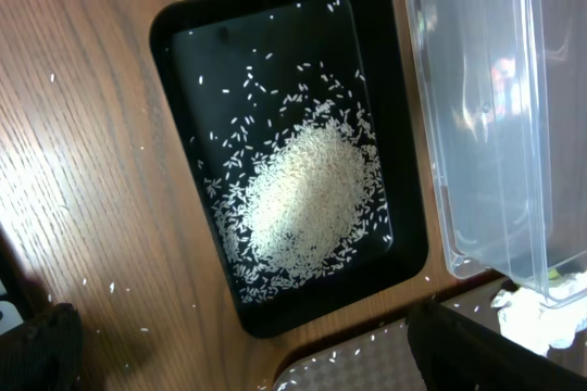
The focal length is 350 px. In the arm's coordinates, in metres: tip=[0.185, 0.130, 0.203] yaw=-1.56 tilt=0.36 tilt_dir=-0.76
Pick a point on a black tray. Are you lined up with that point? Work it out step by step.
Black tray: at (209, 33)
Going straight down, the gripper lands at: (175, 187)
Error right in the picture ≈ 0.028 m
Error up in the picture ≈ 0.123 m
Picture right, in the arm's axes = (cos(yaw), sin(yaw)) = (cos(-1.56), sin(-1.56)) = (0.011, -1.000)
Picture up, in the arm's axes = (-sin(yaw), cos(yaw)) = (1.000, 0.011)
Move = error right × picture right + error up × picture up = 0.028 × (0.011, -1.000) + 0.123 × (1.000, 0.011) = (0.123, -0.027) m
New position = tip + move = (0.185, 0.130) + (0.123, -0.027) = (0.308, 0.103) m
Length of the move = √(0.123² + (-0.027)²) = 0.126 m
Lined up (within 0.02 m)? 0.126 ≥ 0.02, so no
